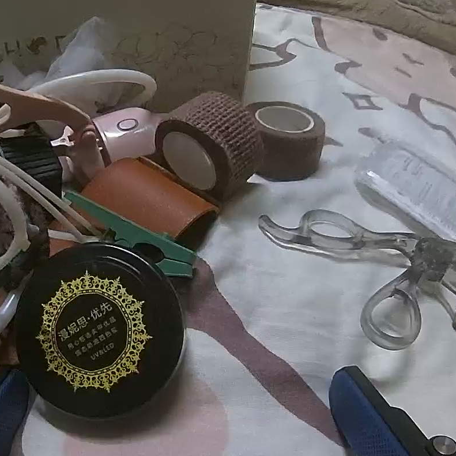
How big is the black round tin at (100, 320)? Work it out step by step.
Real size ≈ 4.5 cm
Opposite edges: (100, 242), (100, 418)
Size in pixels = 418 - 242 = 176 px
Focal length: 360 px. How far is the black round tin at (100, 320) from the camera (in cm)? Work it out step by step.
Depth = focal length × real size / size in pixels = 360 × 4.5 / 176 = 9.2 cm
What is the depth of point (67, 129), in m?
0.141
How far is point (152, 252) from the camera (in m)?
0.111
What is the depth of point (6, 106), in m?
0.115
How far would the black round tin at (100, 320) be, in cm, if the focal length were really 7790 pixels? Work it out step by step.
Depth = focal length × real size / size in pixels = 7790 × 4.5 / 176 = 199.2 cm
